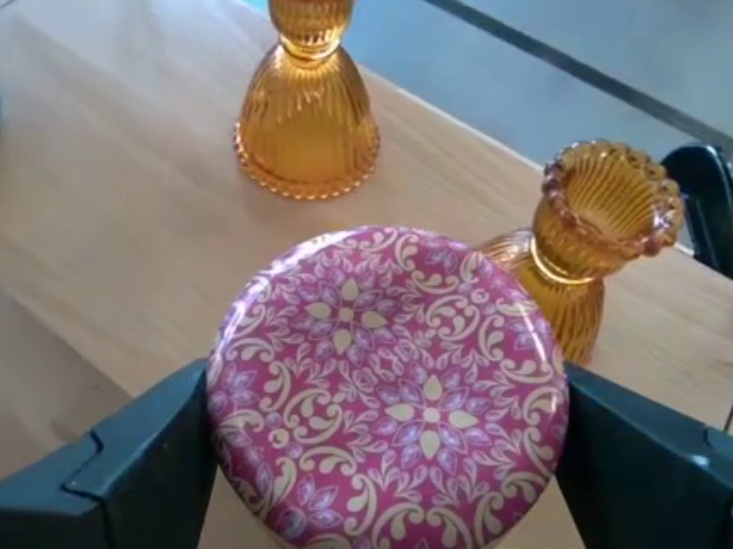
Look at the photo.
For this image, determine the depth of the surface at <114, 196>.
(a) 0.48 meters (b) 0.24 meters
b
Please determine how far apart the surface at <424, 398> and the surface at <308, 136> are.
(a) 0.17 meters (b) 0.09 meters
a
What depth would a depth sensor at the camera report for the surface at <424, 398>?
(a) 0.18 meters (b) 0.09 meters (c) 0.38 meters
b
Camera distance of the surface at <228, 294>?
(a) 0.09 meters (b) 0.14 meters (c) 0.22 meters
c
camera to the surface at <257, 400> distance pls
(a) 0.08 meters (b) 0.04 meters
a
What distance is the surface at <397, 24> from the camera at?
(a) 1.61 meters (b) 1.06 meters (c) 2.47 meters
a
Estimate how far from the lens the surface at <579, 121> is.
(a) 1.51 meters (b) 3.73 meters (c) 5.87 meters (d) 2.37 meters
a
